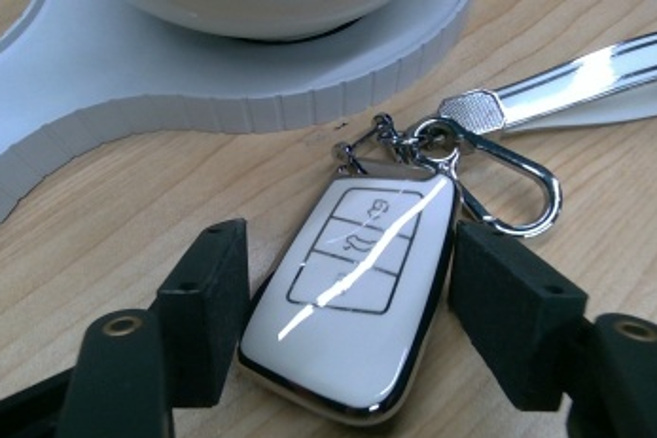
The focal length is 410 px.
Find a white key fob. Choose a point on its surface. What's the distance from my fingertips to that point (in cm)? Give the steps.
Where the fingertips would meet: pixel (345, 255), depth ≈ 11.4 cm
White key fob: pixel (347, 298), depth ≈ 9.3 cm
Forward = object depth - fingertip depth = 9.3 - 11.4 = -2.1 cm
Right of the fingertips ≈ -0.1 cm
Down from the fingertips ≈ 0.9 cm
Total distance = sqrt(forward^2 + right^2 + down^2) = sqrt((-2.1)^2 + (-0.1)^2 + 0.9^2) = 2.3 cm
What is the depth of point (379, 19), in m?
0.137
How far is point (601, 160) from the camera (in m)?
0.125
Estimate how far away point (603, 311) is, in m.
0.105
